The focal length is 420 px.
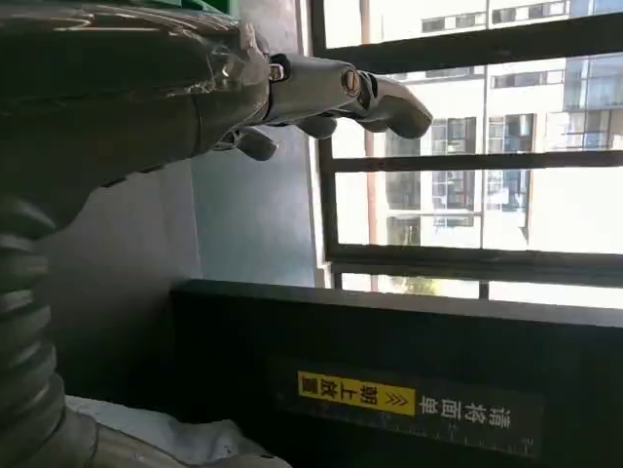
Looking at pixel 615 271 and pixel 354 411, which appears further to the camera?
pixel 615 271

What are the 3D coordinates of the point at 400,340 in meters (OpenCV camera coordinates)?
(0.061, 0.073, 0.283)

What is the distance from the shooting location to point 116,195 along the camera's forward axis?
296 mm

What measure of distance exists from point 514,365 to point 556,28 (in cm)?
222.5

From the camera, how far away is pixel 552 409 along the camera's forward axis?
0.823ft

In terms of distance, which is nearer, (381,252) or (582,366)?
(582,366)

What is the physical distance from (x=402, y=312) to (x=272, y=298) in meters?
0.099

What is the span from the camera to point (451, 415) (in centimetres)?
27.7

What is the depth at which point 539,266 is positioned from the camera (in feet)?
6.723

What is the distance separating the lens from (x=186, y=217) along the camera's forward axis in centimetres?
36.9

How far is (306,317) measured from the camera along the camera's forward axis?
1.011 feet

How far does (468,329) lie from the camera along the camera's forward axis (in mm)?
264

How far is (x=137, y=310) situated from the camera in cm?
31.5

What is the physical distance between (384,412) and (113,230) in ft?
0.755

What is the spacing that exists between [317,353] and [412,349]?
0.071 meters

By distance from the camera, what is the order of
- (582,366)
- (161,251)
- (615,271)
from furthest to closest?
(615,271)
(161,251)
(582,366)

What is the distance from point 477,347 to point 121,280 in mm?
248

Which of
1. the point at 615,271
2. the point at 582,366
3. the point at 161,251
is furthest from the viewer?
the point at 615,271

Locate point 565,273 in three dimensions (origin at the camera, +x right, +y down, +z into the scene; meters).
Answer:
(1.252, 0.195, 1.990)

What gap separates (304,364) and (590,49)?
2.258m

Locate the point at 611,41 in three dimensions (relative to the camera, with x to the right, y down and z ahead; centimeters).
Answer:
(138.5, -88.7, 184.4)

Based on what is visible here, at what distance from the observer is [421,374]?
281mm
